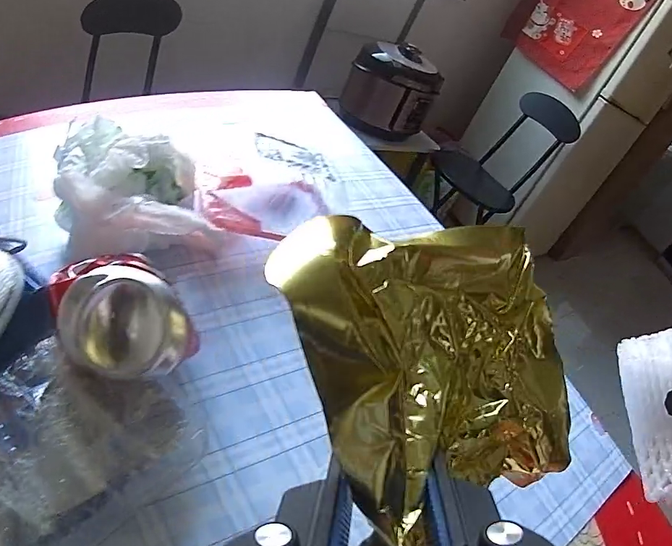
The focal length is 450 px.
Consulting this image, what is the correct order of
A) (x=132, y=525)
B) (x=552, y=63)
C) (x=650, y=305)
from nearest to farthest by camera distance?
(x=132, y=525), (x=552, y=63), (x=650, y=305)

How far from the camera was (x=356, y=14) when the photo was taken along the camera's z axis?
132.9 centimetres

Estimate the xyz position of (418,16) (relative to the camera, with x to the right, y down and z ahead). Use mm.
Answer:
(270, -959, 1432)

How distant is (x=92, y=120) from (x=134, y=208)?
10.8 centimetres

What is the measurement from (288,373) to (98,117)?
0.248 metres

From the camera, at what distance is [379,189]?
0.509 m

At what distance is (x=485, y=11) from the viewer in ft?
4.961

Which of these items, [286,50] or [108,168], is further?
[286,50]

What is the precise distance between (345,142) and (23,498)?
1.708ft

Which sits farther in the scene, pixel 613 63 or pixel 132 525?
pixel 613 63

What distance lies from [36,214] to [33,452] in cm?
24.2

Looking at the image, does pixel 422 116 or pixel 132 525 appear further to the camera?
pixel 422 116

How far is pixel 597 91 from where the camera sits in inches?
50.97

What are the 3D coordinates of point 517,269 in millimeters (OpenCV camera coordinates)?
(53, -2, 123)

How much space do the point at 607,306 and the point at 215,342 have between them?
2.266 metres

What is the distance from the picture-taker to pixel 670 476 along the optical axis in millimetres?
211

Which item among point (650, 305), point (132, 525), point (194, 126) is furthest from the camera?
point (650, 305)

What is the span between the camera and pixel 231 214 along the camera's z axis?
0.351m

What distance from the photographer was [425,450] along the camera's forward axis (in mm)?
91

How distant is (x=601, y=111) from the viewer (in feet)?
4.312

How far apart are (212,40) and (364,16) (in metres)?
0.516

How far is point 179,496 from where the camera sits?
21.8 centimetres

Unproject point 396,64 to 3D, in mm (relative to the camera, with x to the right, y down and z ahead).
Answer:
(153, -598, 1159)
